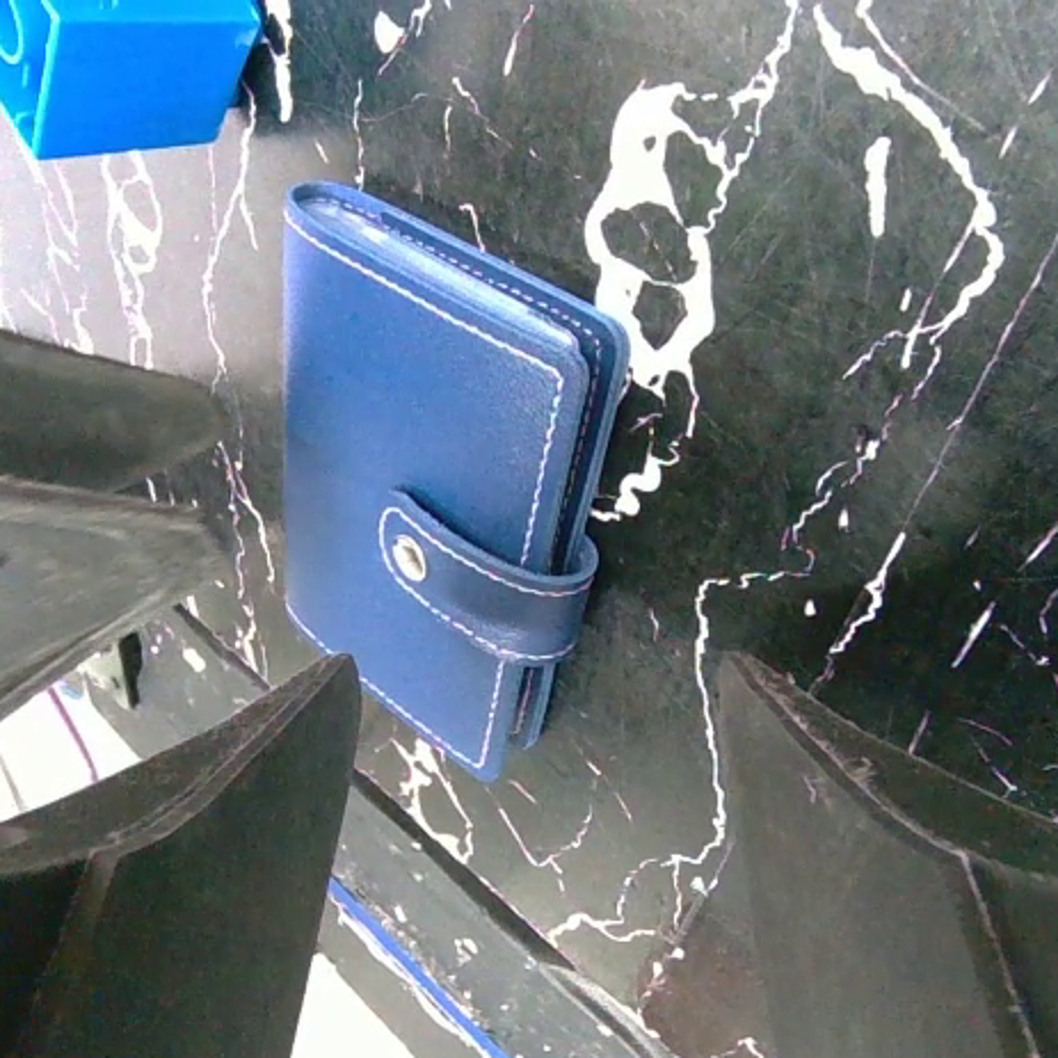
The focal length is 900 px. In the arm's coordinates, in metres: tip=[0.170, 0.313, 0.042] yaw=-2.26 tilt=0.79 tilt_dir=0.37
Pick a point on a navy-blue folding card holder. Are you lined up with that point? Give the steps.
Navy-blue folding card holder: at (449, 382)
Spot straight below the gripper: (636, 608)
Offset right in the picture ~ -0.030 m
Offset up in the picture ~ 0.041 m
Picture right, in the arm's axes = (cos(yaw), sin(yaw)) = (cos(-2.26), sin(-2.26)) = (-0.636, -0.772)
Picture up, in the arm's axes = (-sin(yaw), cos(yaw)) = (0.772, -0.636)
Move = offset right * picture right + offset up * picture up = -0.030 * (-0.636, -0.772) + 0.041 * (0.772, -0.636) = (0.051, -0.003) m
Goal = tip + move = (0.170, 0.313) + (0.051, -0.003) = (0.221, 0.310) m
Distance to move = sqrt(0.051**2 + (-0.003)**2) = 0.051 m
Lined up (within 0.02 m)? 0.051 >= 0.02, so no
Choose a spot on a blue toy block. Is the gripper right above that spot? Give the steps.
Blue toy block: at (83, 74)
Spot straight below the gripper: (636, 608)
Offset right in the picture ~ -0.093 m
Offset up in the picture ~ 0.088 m
Picture right, in the arm's axes = (cos(yaw), sin(yaw)) = (cos(-2.26), sin(-2.26)) = (-0.636, -0.772)
Picture up, in the arm's axes = (-sin(yaw), cos(yaw)) = (0.772, -0.636)
Move = offset right * picture right + offset up * picture up = -0.093 * (-0.636, -0.772) + 0.088 * (0.772, -0.636) = (0.127, 0.016) m
Goal = tip + move = (0.170, 0.313) + (0.127, 0.016) = (0.297, 0.329) m
Distance to move = sqrt(0.127**2 + 0.016**2) = 0.128 m
Lined up (within 0.02 m)? 0.128 >= 0.02, so no
